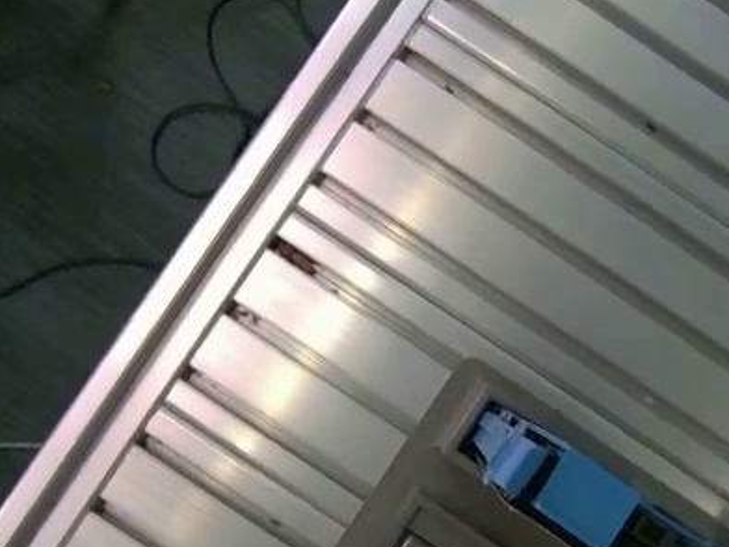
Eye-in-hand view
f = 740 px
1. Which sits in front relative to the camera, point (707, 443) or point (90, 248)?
point (707, 443)
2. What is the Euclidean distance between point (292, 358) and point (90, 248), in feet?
3.2
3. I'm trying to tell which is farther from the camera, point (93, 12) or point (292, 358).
point (93, 12)
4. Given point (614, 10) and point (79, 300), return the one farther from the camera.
point (79, 300)
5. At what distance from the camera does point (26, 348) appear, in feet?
4.1
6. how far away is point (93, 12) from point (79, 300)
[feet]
1.6
